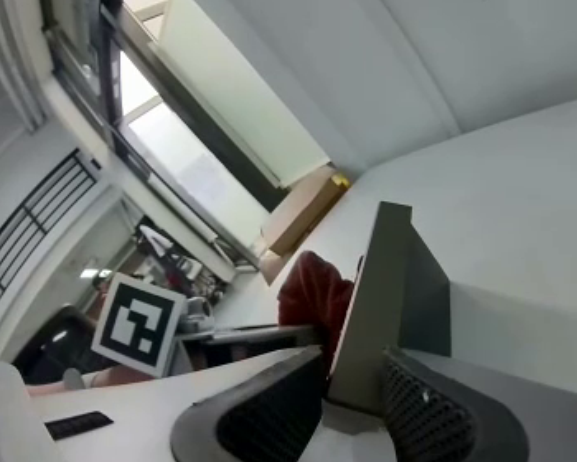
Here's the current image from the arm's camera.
(1) Given the spot at pixel 190,325 and the spot at pixel 350,241, return the one closer to the camera.
Solution: The spot at pixel 190,325
(2) Given the spot at pixel 221,144 and the spot at pixel 375,27, return the one closer to the camera.
Solution: The spot at pixel 375,27
(3) Given the spot at pixel 228,185 and the spot at pixel 325,208, return the one closer to the camera.
Solution: The spot at pixel 325,208
